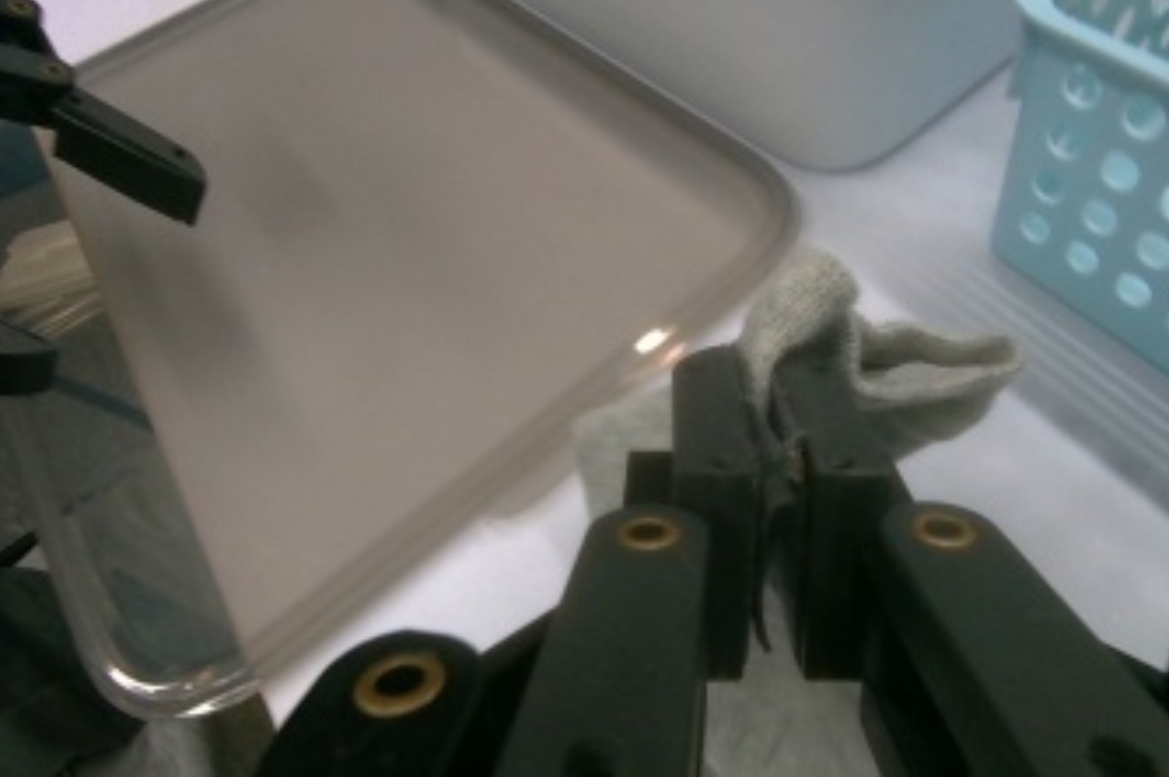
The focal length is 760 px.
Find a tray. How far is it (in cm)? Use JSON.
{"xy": [484, 225], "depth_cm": 26.2}
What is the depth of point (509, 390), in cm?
22.4
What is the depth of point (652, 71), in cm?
28.2
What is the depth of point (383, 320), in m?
0.244
